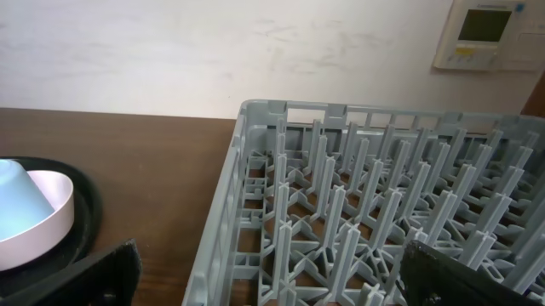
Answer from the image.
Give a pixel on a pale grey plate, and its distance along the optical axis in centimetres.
This photo doesn't show any pale grey plate.
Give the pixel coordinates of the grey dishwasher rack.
(366, 213)
